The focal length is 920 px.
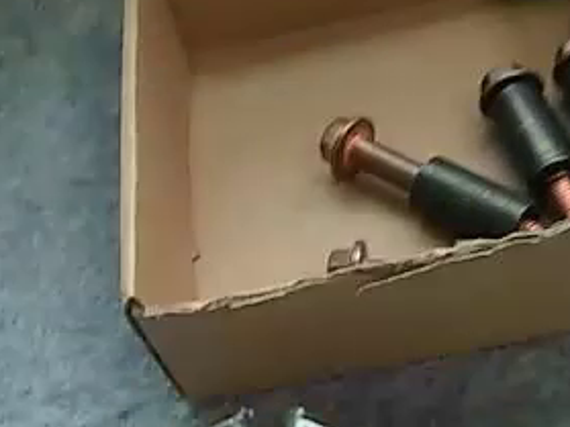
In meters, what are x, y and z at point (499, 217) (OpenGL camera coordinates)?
(0.059, -0.001, -0.253)

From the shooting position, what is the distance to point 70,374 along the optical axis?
273mm

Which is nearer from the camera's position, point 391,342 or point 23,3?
point 391,342

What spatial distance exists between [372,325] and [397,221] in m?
0.058

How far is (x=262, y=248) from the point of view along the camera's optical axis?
0.937 feet

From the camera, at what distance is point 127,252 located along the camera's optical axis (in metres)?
0.225

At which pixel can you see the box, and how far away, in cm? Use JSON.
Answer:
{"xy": [450, 307], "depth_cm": 22.6}

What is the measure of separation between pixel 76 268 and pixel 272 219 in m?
0.066

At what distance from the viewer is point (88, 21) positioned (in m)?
0.389

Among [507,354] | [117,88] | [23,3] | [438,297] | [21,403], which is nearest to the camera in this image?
[438,297]

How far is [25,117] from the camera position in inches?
14.07

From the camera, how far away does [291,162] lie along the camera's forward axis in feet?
1.004

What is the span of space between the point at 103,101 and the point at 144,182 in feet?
0.369

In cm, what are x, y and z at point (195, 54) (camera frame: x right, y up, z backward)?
(-3.3, 5.9, -35.1)

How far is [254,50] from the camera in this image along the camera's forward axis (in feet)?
1.136

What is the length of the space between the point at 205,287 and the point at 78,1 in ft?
0.571

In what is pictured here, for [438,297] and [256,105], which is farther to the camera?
[256,105]

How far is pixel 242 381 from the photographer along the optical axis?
24.7 cm
